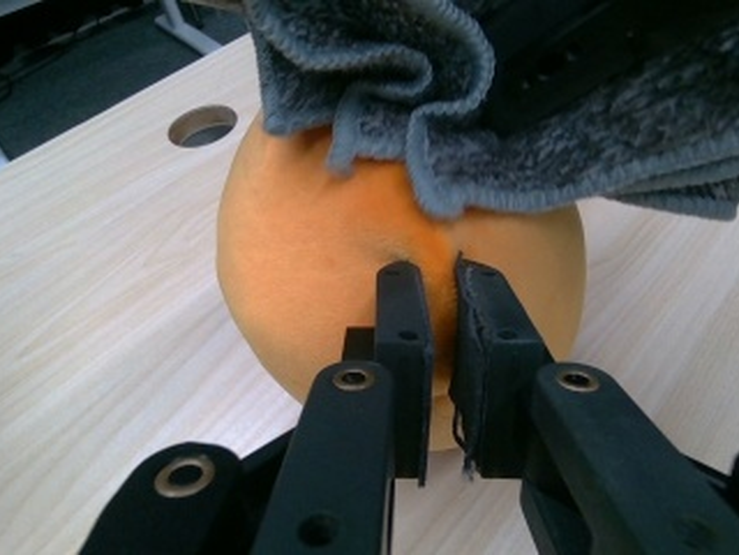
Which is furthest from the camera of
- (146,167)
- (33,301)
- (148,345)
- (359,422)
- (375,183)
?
(146,167)

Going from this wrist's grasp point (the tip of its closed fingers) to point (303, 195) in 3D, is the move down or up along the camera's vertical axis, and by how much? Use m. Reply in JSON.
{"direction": "up", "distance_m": 0.024}

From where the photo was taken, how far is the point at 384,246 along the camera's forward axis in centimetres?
10.2

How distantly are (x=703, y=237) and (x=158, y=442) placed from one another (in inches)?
10.88

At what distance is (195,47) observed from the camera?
1740 mm

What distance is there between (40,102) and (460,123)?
199.3 centimetres

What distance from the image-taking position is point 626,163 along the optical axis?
4.31 inches

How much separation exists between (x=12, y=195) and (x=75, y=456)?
209mm

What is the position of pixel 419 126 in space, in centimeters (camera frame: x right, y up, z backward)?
(1.1, 3.3, -10.9)

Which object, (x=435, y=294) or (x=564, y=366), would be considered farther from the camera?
(x=435, y=294)

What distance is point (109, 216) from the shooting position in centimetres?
31.1

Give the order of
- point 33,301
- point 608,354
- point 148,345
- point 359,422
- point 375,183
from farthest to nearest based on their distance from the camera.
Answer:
1. point 33,301
2. point 148,345
3. point 608,354
4. point 375,183
5. point 359,422

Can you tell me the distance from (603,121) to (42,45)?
92.18 inches

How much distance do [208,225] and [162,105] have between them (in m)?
0.148

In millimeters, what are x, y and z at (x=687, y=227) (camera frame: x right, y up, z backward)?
(165, 26, -251)

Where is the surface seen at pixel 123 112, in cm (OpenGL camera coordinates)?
(-18.5, 12.5, -38.4)

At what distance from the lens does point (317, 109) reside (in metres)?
0.110

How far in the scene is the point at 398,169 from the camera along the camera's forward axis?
0.100 m

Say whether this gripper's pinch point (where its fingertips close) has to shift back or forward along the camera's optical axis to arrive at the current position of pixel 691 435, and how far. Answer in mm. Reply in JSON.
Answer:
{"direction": "forward", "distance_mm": 76}

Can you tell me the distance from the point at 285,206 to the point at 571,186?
6.7 cm

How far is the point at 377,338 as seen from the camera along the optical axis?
7.8cm

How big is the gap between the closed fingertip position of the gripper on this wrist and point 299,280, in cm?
3.1

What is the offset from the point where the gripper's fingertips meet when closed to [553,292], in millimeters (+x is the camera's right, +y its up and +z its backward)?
(29, 3, -8)

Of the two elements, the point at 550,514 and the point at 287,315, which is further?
the point at 287,315

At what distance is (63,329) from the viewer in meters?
0.260

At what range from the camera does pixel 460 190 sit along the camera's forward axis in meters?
0.109

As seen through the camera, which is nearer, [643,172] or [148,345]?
[643,172]
